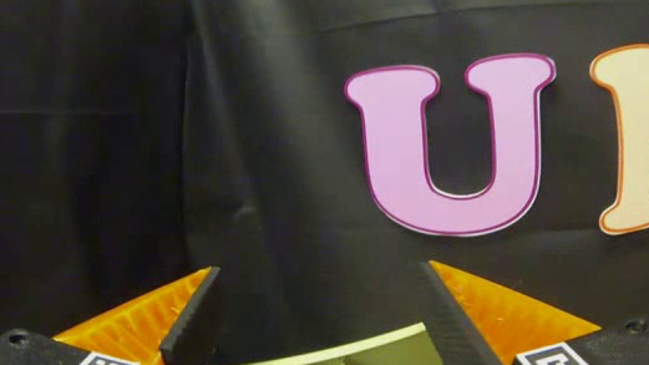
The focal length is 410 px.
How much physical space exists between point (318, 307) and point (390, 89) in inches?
17.66

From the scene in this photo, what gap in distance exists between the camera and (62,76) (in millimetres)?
417

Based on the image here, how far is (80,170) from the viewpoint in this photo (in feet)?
1.524

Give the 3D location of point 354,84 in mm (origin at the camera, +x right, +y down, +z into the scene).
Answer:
(44, -162, 556)

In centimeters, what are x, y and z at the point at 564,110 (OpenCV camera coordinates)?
(31.6, -8.8, 44.2)

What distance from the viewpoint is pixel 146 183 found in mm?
590

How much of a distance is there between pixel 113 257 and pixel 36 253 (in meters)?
0.137

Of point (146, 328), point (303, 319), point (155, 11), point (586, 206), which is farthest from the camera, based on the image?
point (303, 319)

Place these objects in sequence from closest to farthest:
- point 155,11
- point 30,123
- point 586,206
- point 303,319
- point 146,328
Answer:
point 146,328 < point 30,123 < point 586,206 < point 155,11 < point 303,319

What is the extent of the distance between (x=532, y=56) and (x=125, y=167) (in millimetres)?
608

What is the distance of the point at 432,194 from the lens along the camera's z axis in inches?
21.54

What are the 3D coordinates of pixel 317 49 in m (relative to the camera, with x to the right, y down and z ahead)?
(-0.011, -0.231, 0.572)

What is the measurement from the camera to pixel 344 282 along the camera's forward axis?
25.57 inches

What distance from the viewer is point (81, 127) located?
0.459 metres

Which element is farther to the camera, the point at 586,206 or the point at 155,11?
the point at 155,11

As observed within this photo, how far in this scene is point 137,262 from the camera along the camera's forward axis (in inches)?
22.70

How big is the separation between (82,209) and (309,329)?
1.534 ft

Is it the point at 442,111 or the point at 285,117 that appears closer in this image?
the point at 442,111

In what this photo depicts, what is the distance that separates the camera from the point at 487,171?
508 millimetres

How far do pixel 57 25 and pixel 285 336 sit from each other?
72.9 centimetres

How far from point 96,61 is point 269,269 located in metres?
0.492

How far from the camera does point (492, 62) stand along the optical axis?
465 mm

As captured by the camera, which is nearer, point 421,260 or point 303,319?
point 421,260
